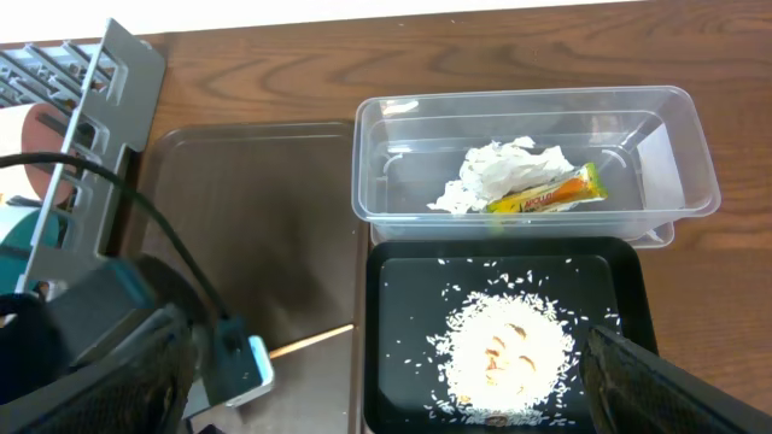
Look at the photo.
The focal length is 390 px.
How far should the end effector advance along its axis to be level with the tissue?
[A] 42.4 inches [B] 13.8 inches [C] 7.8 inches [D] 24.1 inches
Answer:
[B]
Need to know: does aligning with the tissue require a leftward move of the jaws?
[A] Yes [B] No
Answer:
[B]
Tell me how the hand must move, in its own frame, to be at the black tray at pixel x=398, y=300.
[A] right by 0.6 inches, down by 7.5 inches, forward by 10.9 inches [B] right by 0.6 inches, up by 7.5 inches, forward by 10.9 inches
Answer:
[A]
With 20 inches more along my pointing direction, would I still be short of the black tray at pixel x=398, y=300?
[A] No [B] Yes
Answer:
[A]
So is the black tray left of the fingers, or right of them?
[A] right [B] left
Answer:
[A]
